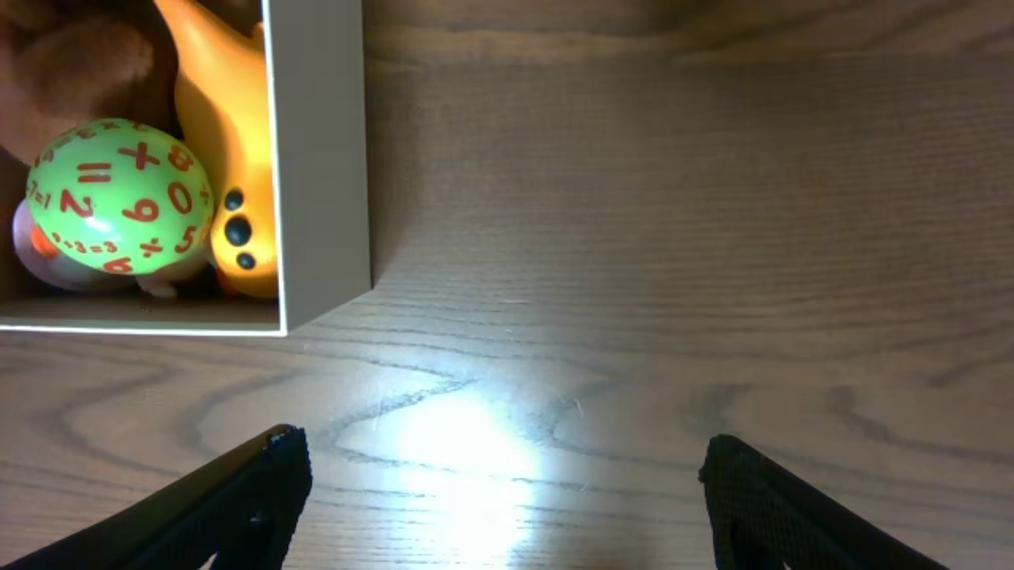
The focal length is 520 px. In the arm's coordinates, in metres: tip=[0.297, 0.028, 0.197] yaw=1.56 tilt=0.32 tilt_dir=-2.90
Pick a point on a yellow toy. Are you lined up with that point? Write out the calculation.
Yellow toy: pixel (224, 68)
Going straight down, the gripper lands at: (533, 299)
Offset right in the image ≈ -0.141 m
Offset up in the image ≈ 0.113 m
Image right, in the arm's axes = (cos(yaw), sin(yaw)) = (cos(1.56), sin(1.56)) = (0.011, 1.000)
Image up, in the arm's axes = (-sin(yaw), cos(yaw)) = (-1.000, 0.011)
Move = offset right × image right + offset up × image up = -0.141 × (0.011, 1.000) + 0.113 × (-1.000, 0.011) = (-0.115, -0.140) m
Goal = tip + move = (0.297, 0.028) + (-0.115, -0.140) = (0.182, -0.112) m
Length of the move = √((-0.115)² + (-0.140)²) = 0.181 m
Lined up (within 0.02 m)? 0.181 ≥ 0.02, so no
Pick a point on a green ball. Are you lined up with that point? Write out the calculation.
Green ball: pixel (121, 200)
Going straight down, the gripper lands at: (533, 299)
Offset right in the image ≈ -0.159 m
Offset up in the image ≈ 0.052 m
Image right, in the arm's axes = (cos(yaw), sin(yaw)) = (cos(1.56), sin(1.56)) = (0.011, 1.000)
Image up, in the arm's axes = (-sin(yaw), cos(yaw)) = (-1.000, 0.011)
Move = offset right × image right + offset up × image up = -0.159 × (0.011, 1.000) + 0.052 × (-1.000, 0.011) = (-0.054, -0.158) m
Goal = tip + move = (0.297, 0.028) + (-0.054, -0.158) = (0.243, -0.130) m
Length of the move = √((-0.054)² + (-0.158)²) = 0.167 m
Lined up (within 0.02 m)? 0.167 ≥ 0.02, so no
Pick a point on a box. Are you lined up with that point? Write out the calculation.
Box: pixel (311, 29)
Going straight down, the gripper lands at: (533, 299)
Offset right in the image ≈ -0.097 m
Offset up in the image ≈ 0.128 m
Image right, in the arm's axes = (cos(yaw), sin(yaw)) = (cos(1.56), sin(1.56)) = (0.011, 1.000)
Image up, in the arm's axes = (-sin(yaw), cos(yaw)) = (-1.000, 0.011)
Move = offset right × image right + offset up × image up = -0.097 × (0.011, 1.000) + 0.128 × (-1.000, 0.011) = (-0.129, -0.096) m
Goal = tip + move = (0.297, 0.028) + (-0.129, -0.096) = (0.168, -0.068) m
Length of the move = √((-0.129)² + (-0.096)²) = 0.161 m
Lined up (within 0.02 m)? 0.161 ≥ 0.02, so no
